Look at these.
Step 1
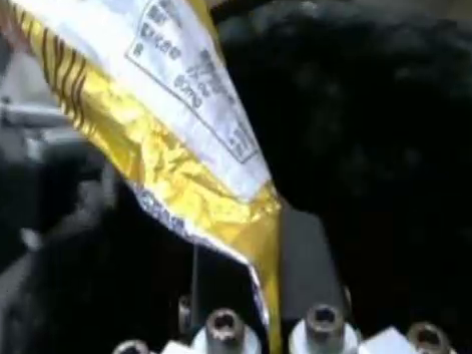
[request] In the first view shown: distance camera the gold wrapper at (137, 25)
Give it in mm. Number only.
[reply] 87
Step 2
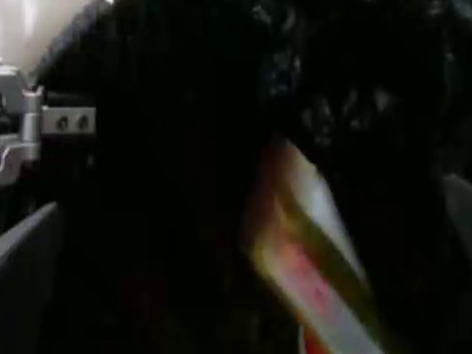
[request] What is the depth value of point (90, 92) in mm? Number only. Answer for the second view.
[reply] 252
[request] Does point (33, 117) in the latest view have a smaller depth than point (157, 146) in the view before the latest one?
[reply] no
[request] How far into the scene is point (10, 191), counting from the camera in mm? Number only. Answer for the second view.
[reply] 232
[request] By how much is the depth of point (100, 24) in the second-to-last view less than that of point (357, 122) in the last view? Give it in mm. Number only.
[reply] 133
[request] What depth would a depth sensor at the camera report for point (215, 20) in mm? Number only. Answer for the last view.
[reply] 236
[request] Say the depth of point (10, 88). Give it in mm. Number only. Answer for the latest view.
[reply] 208
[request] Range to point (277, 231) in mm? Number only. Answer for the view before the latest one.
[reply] 89
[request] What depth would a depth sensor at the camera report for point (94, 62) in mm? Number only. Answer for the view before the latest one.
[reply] 86
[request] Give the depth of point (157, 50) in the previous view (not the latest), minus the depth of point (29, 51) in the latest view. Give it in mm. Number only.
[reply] -442
